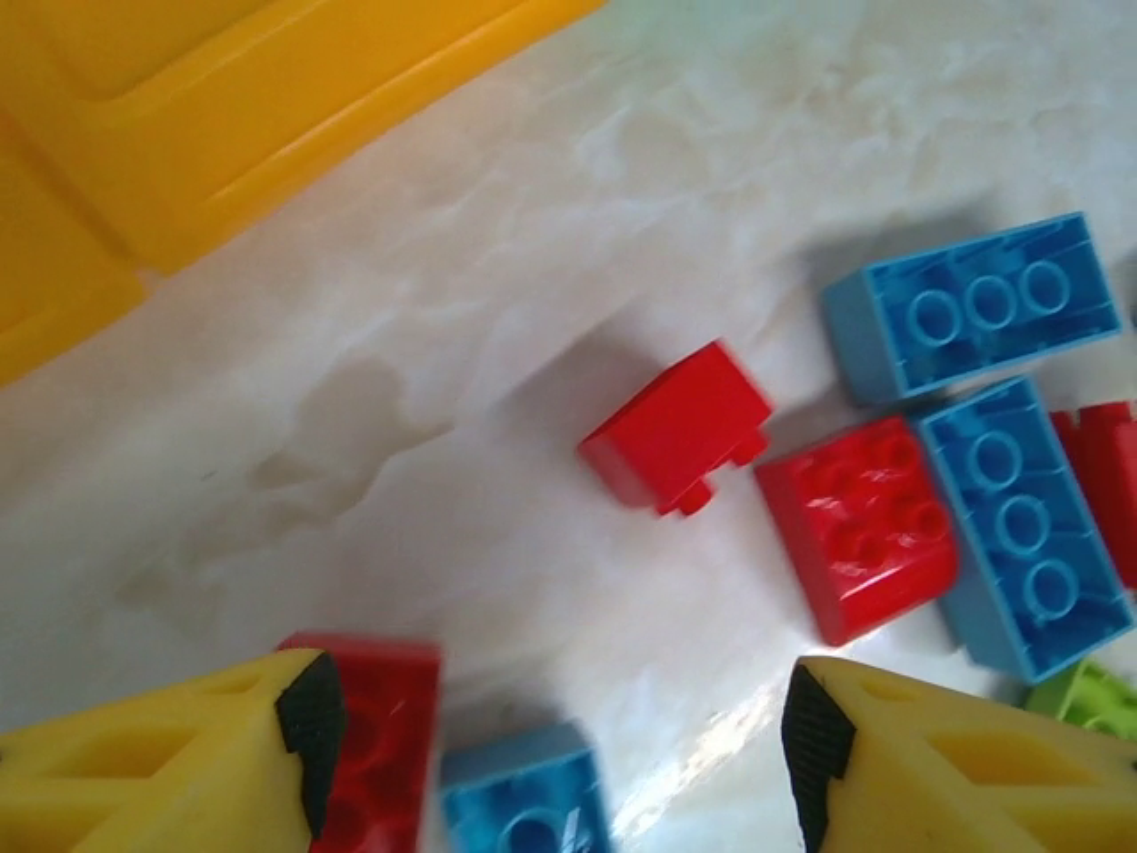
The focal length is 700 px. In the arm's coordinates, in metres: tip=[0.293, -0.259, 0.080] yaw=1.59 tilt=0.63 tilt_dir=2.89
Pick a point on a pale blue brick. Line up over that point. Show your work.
Pale blue brick: at (524, 809)
Where the gripper would land: (504, 626)
Offset right in the picture ≈ 0.002 m
Offset up in the picture ≈ -0.033 m
Picture right, in the arm's axes = (cos(yaw), sin(yaw)) = (cos(1.59), sin(1.59)) = (-0.019, 1.000)
Picture up, in the arm's axes = (-sin(yaw), cos(yaw)) = (-1.000, -0.019)
Move = offset right × picture right + offset up × picture up = 0.002 × (-0.019, 1.000) + (-0.033) × (-1.000, -0.019) = (0.033, 0.003) m
New position = tip + move = (0.293, -0.259) + (0.033, 0.003) = (0.326, -0.256) m
Length of the move = √(0.033² + 0.003²) = 0.033 m
Already lined up (within 0.02 m)? 0.033 ≥ 0.02, so no
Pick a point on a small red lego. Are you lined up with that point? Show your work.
Small red lego: at (679, 427)
Where the gripper would land: (504, 626)
Offset right in the picture ≈ 0.032 m
Offset up in the picture ≈ 0.041 m
Picture right, in the arm's axes = (cos(yaw), sin(yaw)) = (cos(1.59), sin(1.59)) = (-0.019, 1.000)
Picture up, in the arm's axes = (-sin(yaw), cos(yaw)) = (-1.000, -0.019)
Move = offset right × picture right + offset up × picture up = 0.032 × (-0.019, 1.000) + 0.041 × (-1.000, -0.019) = (-0.042, 0.031) m
New position = tip + move = (0.293, -0.259) + (-0.042, 0.031) = (0.251, -0.228) m
Length of the move = √((-0.042)² + 0.031²) = 0.052 m
Lined up (within 0.02 m)? 0.052 ≥ 0.02, so no
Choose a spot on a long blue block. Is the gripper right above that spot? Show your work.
Long blue block: at (1022, 525)
Where the gripper would land: (504, 626)
Offset right in the picture ≈ 0.120 m
Offset up in the picture ≈ 0.023 m
Picture right, in the arm's axes = (cos(yaw), sin(yaw)) = (cos(1.59), sin(1.59)) = (-0.019, 1.000)
Picture up, in the arm's axes = (-sin(yaw), cos(yaw)) = (-1.000, -0.019)
Move = offset right × picture right + offset up × picture up = 0.120 × (-0.019, 1.000) + 0.023 × (-1.000, -0.019) = (-0.025, 0.120) m
New position = tip + move = (0.293, -0.259) + (-0.025, 0.120) = (0.268, -0.139) m
Length of the move = √((-0.025)² + 0.120²) = 0.123 m
Lined up (within 0.02 m)? 0.123 ≥ 0.02, so no
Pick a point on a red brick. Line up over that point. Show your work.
Red brick: at (382, 711)
Where the gripper would land: (504, 626)
Offset right in the picture ≈ -0.025 m
Offset up in the picture ≈ -0.014 m
Picture right, in the arm's axes = (cos(yaw), sin(yaw)) = (cos(1.59), sin(1.59)) = (-0.019, 1.000)
Picture up, in the arm's axes = (-sin(yaw), cos(yaw)) = (-1.000, -0.019)
Move = offset right × picture right + offset up × picture up = -0.025 × (-0.019, 1.000) + (-0.014) × (-1.000, -0.019) = (0.014, -0.025) m
New position = tip + move = (0.293, -0.259) + (0.014, -0.025) = (0.307, -0.284) m
Length of the move = √(0.014² + (-0.025)²) = 0.029 m
Already lined up (within 0.02 m)? 0.029 ≥ 0.02, so no
